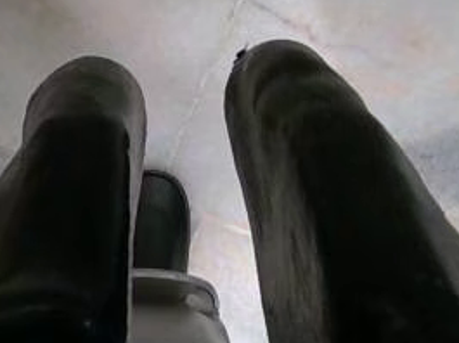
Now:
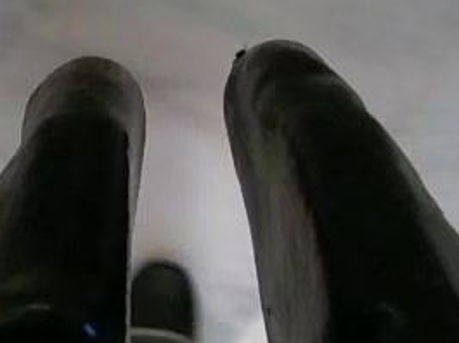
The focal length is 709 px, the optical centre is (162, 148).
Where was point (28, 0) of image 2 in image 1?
out of view
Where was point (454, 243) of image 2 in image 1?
on the gripper
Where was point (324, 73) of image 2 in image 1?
on the gripper
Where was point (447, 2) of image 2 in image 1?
out of view
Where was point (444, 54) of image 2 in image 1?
out of view
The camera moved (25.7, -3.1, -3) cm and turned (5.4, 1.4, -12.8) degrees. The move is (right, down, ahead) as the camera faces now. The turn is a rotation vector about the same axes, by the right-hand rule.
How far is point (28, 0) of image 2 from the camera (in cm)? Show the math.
Same point in image 1: out of view, so can't triangulate
Depth ≈ 65.8 cm
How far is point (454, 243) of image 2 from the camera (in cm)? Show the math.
Same point in image 1: it moves with the camera, so can't triangulate
Depth ≈ 9.4 cm
